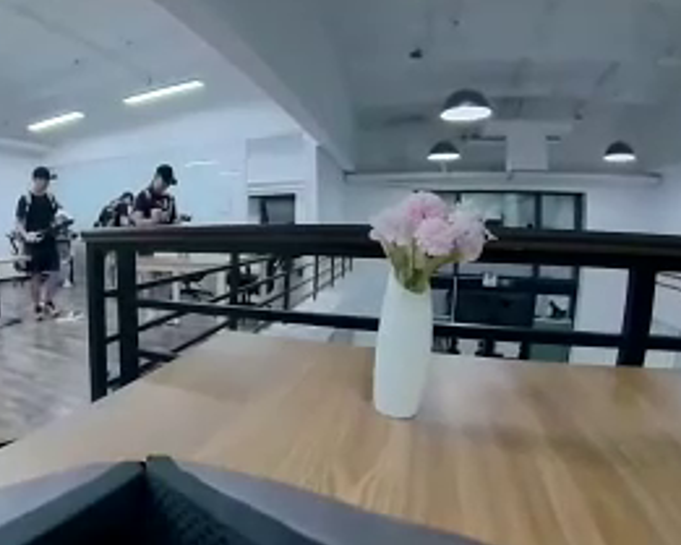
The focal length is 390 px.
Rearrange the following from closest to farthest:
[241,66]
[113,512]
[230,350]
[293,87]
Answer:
[113,512] < [230,350] < [241,66] < [293,87]

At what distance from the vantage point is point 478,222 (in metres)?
0.496

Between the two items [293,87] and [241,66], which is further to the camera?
[293,87]

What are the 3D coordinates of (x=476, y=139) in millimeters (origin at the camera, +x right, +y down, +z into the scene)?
(2090, -1904, 6181)

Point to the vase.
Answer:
(403, 337)

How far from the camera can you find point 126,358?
1142mm

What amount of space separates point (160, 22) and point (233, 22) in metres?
2.225

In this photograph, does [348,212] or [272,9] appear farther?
[348,212]

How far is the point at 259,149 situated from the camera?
5143mm

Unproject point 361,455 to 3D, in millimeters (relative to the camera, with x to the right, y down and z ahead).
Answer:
(34, 206, 459)

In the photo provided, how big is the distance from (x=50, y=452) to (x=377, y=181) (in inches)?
251.91

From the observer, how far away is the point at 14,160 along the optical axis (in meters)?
4.115

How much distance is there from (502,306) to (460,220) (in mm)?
6694

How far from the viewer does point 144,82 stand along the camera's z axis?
4.534 m

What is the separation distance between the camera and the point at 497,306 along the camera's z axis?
6.703 metres

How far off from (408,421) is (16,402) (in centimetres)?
222.5

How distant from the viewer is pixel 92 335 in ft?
3.798

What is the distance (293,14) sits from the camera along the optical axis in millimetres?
2902
